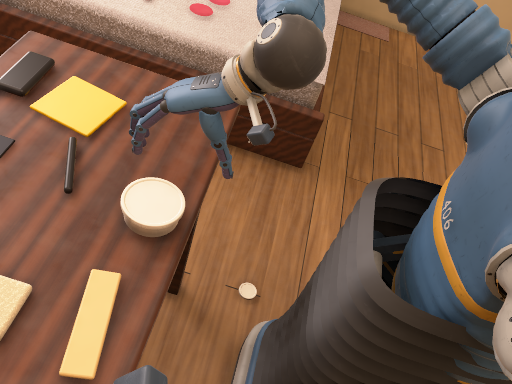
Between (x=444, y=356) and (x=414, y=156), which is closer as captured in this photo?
(x=444, y=356)

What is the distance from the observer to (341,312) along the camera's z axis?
2.725 feet

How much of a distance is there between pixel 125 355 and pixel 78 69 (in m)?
0.636

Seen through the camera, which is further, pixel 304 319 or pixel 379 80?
pixel 379 80

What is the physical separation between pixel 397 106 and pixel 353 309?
2.141 metres

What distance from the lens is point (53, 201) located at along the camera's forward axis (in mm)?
783

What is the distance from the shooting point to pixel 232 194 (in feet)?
6.465

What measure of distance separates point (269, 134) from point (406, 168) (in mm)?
1970

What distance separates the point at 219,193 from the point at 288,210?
0.970 ft

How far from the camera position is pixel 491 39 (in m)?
0.794

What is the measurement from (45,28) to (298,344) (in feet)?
5.356

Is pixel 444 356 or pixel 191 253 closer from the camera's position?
pixel 444 356

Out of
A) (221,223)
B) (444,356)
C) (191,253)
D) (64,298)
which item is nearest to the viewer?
(64,298)

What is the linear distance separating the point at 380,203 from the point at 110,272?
53.2 centimetres

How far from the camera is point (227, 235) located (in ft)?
5.996

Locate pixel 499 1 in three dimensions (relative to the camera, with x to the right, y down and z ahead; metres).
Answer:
(1.577, -1.233, 3.089)

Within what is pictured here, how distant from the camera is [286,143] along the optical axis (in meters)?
2.082

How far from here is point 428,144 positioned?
2546 mm

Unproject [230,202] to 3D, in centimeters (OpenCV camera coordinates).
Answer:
(-10.4, 4.3, 194.0)

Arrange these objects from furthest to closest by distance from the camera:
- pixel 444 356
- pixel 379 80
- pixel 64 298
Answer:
1. pixel 379 80
2. pixel 444 356
3. pixel 64 298

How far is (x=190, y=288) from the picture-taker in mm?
1641

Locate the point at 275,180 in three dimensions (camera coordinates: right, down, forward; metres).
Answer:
(0.085, -0.050, 2.086)

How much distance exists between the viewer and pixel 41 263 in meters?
0.708
